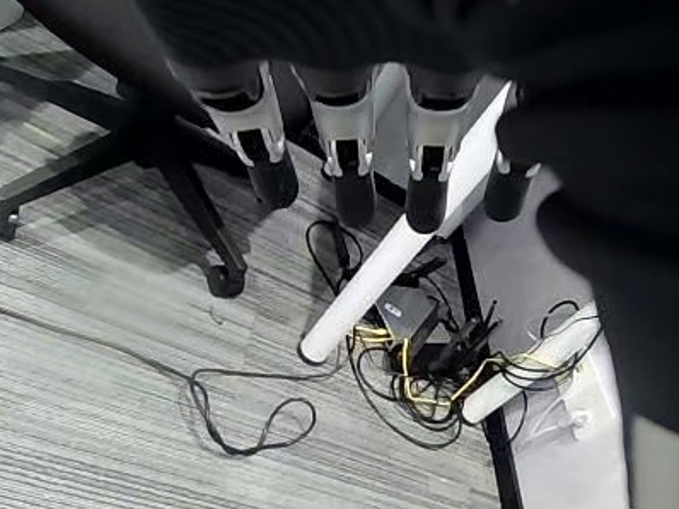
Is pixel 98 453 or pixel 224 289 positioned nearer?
pixel 98 453

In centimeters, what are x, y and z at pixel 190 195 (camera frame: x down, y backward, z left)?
(-9.4, -93.5, 24.4)

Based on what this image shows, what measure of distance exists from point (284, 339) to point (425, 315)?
337 millimetres

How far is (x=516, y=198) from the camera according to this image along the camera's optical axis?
15.1 centimetres

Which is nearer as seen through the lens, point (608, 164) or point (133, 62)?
point (608, 164)

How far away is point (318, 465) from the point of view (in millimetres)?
808

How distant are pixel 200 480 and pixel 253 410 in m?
0.137

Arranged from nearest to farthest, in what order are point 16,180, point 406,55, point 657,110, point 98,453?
point 657,110 → point 406,55 → point 98,453 → point 16,180

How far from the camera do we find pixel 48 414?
0.669 m

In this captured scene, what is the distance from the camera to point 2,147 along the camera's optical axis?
0.916 metres

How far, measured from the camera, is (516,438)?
0.961 metres

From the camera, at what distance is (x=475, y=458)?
3.247 feet

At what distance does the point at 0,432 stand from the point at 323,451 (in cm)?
41.6

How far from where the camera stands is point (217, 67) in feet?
0.294

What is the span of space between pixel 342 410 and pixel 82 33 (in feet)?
2.096

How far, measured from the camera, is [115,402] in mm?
717

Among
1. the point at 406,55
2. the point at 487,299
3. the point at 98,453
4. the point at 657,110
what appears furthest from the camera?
the point at 487,299

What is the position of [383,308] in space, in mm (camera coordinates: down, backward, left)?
(111, -1071, -88)

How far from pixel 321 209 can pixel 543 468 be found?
74.6 cm

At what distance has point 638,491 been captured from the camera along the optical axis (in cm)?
8.4

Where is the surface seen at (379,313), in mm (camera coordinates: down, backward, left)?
(120, -1062, -80)

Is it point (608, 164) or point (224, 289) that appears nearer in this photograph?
point (608, 164)

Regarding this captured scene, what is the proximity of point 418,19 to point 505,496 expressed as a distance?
39.77 inches
